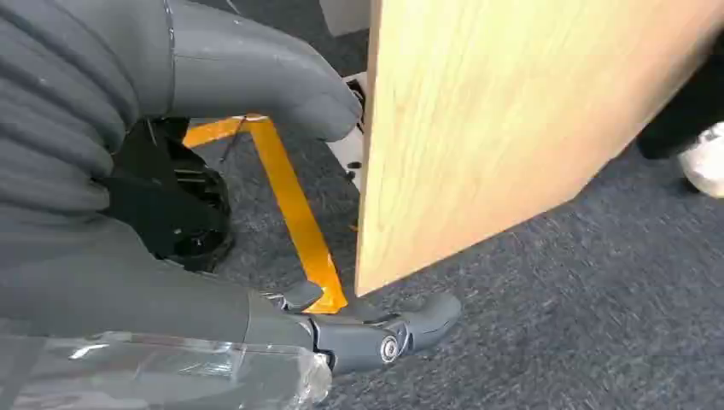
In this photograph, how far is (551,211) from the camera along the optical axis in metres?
0.912

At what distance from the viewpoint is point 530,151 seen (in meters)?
0.564

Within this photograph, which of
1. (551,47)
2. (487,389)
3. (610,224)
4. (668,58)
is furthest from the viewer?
(610,224)

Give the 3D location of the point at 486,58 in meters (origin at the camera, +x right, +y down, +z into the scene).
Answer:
(0.114, -0.138, 0.340)

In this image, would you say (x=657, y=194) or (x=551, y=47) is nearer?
(x=551, y=47)

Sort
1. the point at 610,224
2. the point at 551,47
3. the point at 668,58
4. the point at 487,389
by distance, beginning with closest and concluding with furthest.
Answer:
the point at 551,47 < the point at 668,58 < the point at 487,389 < the point at 610,224

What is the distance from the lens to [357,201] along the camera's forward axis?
0.883 m

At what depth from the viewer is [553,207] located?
917 mm

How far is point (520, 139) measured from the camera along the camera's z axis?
20.19 inches

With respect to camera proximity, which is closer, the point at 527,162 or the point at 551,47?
the point at 551,47

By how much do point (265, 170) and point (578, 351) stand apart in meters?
0.790

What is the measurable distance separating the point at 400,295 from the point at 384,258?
0.527 ft

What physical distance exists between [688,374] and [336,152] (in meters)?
0.895

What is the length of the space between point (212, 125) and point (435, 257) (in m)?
0.648

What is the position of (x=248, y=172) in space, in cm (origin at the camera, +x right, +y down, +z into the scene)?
(-27.5, -8.3, 88.8)

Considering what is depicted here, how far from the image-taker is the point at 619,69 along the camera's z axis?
1.580 ft

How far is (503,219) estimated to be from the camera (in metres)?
0.793

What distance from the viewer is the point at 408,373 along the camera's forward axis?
692 millimetres

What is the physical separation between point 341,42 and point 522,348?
38.11 inches

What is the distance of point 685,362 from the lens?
2.489 ft

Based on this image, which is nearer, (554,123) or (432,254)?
(554,123)

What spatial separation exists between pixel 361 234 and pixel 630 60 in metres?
0.421

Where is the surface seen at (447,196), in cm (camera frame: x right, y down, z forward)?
(12.8, -1.6, 55.7)
